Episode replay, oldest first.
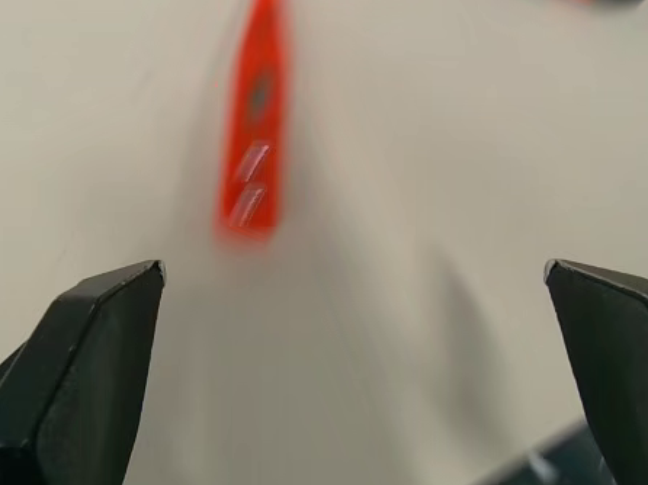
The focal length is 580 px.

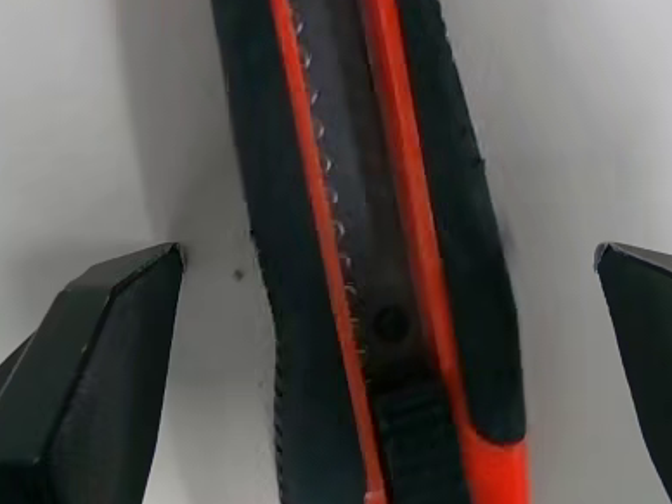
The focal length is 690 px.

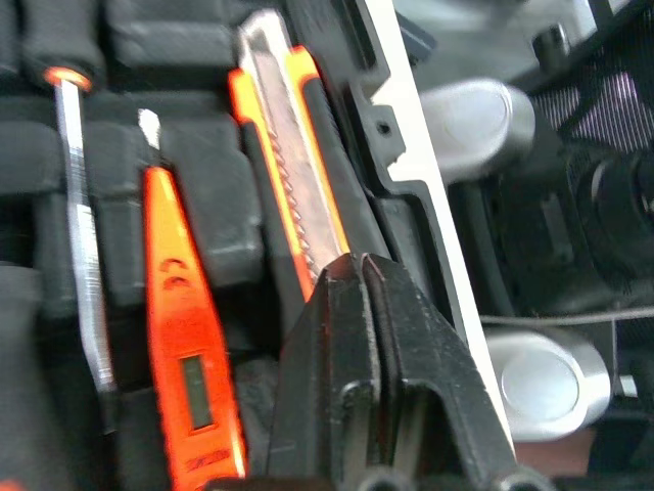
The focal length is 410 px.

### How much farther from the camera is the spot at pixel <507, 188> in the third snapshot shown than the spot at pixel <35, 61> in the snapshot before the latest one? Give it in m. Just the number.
0.278

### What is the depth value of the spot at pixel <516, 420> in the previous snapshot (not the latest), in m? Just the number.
0.094

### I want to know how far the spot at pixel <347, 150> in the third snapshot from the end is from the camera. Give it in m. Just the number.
0.173

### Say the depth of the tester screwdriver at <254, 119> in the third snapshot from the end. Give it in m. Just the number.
0.173

